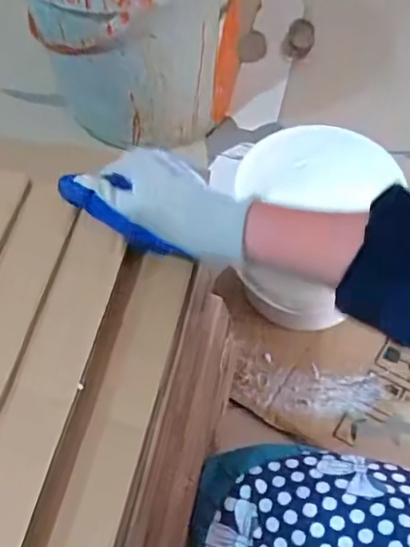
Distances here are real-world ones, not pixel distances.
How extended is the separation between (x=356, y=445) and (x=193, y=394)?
33.7 cm

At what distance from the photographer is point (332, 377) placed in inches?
31.21

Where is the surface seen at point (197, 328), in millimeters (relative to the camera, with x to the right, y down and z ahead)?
(-6, 48, 506)

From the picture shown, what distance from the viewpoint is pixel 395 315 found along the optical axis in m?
0.382

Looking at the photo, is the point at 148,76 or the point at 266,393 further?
the point at 148,76

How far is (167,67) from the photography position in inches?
34.27

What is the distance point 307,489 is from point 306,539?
42 mm

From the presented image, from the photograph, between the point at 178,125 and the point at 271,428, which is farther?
the point at 178,125

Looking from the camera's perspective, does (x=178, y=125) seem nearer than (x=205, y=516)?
No

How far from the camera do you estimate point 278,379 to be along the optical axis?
0.793 metres

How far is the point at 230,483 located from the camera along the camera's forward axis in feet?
1.692

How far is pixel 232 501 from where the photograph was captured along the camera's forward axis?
50.8cm

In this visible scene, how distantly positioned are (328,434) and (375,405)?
7.6 cm

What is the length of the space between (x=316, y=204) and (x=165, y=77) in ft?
0.972

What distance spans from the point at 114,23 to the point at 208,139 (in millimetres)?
281

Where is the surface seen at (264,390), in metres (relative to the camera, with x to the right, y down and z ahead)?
(0.081, 0.159, 0.787)

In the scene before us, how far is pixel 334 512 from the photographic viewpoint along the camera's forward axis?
0.475 m

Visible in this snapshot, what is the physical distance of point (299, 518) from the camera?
481 mm

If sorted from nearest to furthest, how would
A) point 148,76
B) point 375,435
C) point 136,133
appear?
point 375,435 → point 148,76 → point 136,133

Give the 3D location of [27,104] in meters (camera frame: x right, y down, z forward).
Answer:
(-0.312, -0.297, 1.087)

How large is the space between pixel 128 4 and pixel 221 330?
0.454 meters

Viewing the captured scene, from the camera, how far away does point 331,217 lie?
406 mm

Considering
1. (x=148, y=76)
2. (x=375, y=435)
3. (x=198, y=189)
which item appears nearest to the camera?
(x=198, y=189)
